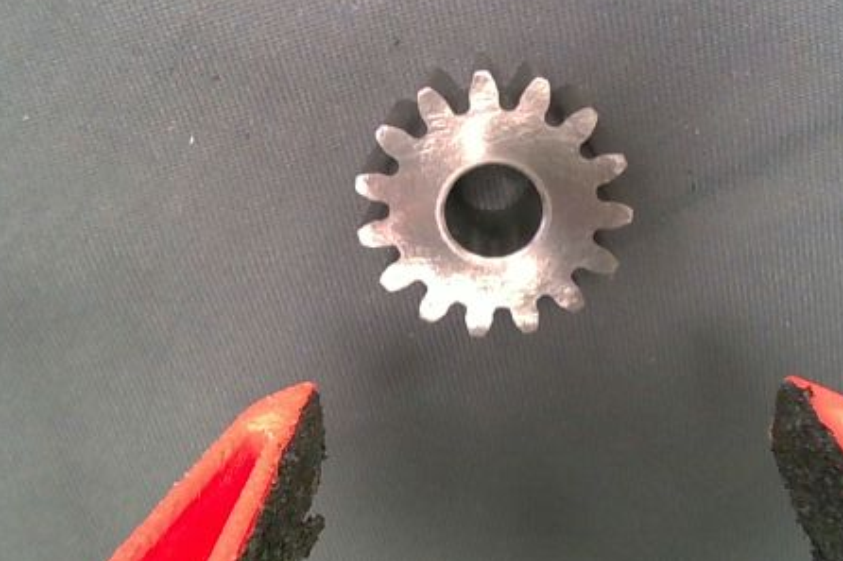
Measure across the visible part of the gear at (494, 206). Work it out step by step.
Real size ≈ 3.7 cm
Edge pixels: (484, 70), (502, 307)
Size in pixels = √((502 − 484)² + (307 − 70)²) = 238 px
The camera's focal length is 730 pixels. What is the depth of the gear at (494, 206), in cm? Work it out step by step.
Distance from the camera = focal length × real size ÷ size in pixels = 730 × 3.7 ÷ 238 = 11.3 cm
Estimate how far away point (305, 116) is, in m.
0.130
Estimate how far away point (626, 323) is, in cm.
14.4
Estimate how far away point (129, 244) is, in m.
0.137
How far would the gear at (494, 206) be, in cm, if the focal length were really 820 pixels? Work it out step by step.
Distance from the camera = focal length × real size ÷ size in pixels = 820 × 3.7 ÷ 238 = 12.7 cm
